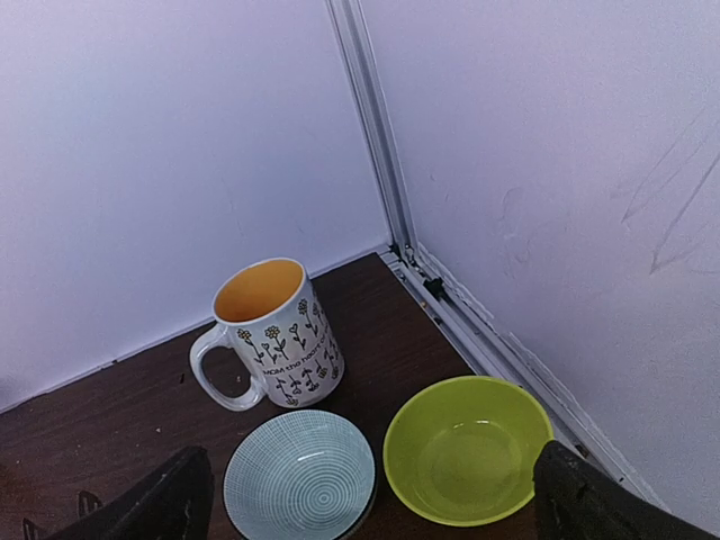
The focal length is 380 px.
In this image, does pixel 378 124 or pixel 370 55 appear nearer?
pixel 370 55

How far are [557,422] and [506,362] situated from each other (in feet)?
0.28

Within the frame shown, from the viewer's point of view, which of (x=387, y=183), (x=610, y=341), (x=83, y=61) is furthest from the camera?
(x=387, y=183)

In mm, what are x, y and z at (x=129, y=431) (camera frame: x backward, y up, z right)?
(-359, -191, -274)

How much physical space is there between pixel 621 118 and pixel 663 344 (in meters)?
0.13

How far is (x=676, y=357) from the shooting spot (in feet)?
0.55

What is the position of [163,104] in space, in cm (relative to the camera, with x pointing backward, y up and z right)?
(-38.3, 19.5, -24.1)

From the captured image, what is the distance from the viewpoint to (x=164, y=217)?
0.44 metres

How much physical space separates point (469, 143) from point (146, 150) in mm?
370

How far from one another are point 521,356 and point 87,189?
54.7 centimetres

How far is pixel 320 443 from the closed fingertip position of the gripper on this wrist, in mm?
193

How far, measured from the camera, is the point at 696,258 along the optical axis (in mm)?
140

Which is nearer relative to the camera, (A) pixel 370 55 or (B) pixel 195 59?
(B) pixel 195 59

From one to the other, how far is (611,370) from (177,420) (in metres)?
0.42

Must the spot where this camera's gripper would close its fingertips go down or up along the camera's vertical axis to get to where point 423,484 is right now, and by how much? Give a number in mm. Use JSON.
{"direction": "down", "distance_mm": 99}

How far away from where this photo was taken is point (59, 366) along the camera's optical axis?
467 millimetres

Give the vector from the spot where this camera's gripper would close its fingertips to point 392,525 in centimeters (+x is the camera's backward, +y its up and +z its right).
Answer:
(-14.0, -13.2, 1.8)

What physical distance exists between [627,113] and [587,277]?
0.12m

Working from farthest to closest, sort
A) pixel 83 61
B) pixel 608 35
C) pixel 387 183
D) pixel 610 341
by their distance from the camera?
pixel 387 183 → pixel 83 61 → pixel 610 341 → pixel 608 35

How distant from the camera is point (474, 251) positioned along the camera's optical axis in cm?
39.1

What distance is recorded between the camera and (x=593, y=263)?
222 millimetres

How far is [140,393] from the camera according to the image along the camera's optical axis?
0.41 m

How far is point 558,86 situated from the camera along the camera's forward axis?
18.8cm

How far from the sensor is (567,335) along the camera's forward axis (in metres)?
0.28

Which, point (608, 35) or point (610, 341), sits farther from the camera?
point (610, 341)

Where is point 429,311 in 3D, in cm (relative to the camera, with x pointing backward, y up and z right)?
(-43.2, -4.9, 7.3)

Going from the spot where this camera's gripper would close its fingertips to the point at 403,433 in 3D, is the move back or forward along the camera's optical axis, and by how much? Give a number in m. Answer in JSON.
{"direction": "forward", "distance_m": 0.157}
